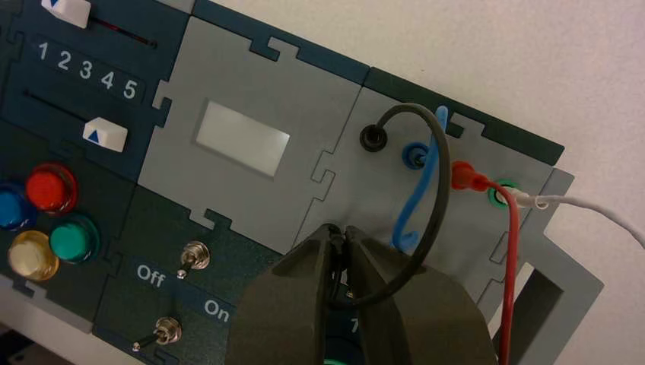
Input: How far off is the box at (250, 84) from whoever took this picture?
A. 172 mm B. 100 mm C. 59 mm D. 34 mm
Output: A. 172 mm
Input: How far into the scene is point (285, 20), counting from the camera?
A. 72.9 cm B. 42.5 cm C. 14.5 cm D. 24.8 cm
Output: D. 24.8 cm
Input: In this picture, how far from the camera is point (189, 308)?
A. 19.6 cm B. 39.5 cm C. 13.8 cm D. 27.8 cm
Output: A. 19.6 cm
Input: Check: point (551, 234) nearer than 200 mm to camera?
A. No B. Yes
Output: A. No
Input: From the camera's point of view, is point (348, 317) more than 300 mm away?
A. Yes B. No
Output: B. No
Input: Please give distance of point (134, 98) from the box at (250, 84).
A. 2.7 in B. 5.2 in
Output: A. 2.7 in
